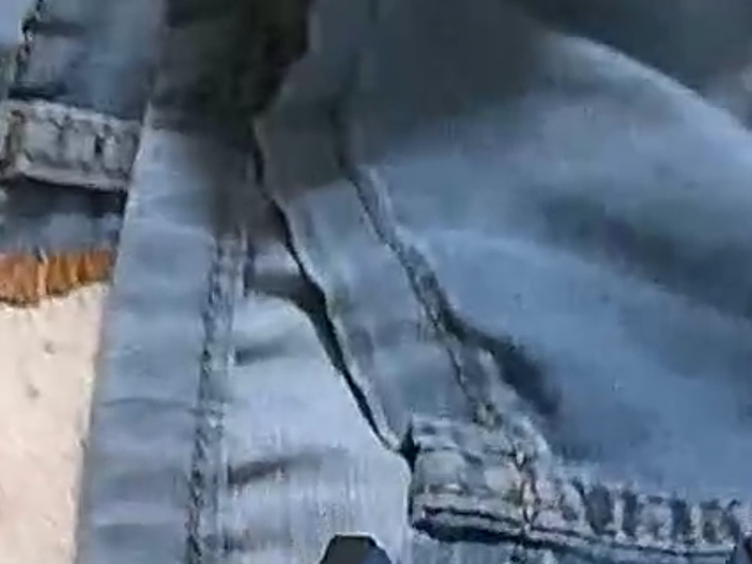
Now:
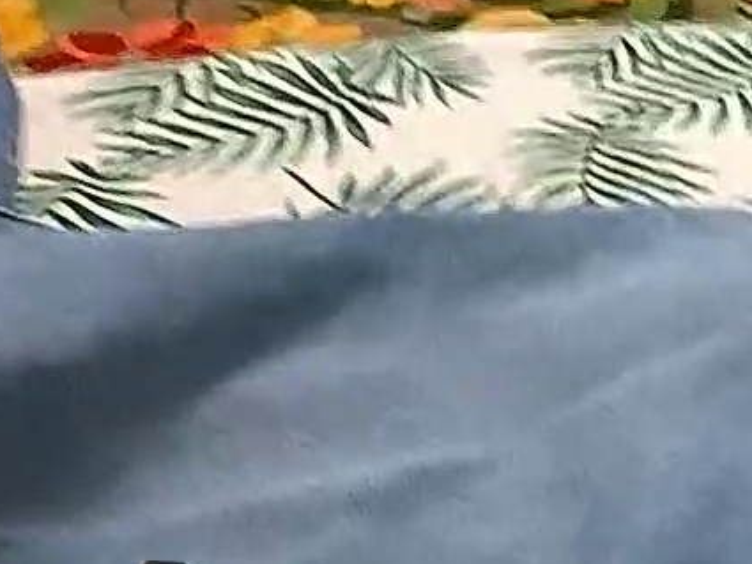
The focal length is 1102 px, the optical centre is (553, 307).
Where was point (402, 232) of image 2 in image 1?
out of view
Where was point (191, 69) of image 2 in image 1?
out of view
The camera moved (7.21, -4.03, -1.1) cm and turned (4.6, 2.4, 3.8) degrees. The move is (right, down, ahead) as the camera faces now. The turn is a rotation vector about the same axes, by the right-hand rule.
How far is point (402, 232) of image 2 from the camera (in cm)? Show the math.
Same point in image 1: out of view, so can't triangulate
Depth by eye ≈ 25.9 cm
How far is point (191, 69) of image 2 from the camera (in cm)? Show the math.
Same point in image 1: out of view, so can't triangulate
Depth by eye ≈ 42.1 cm
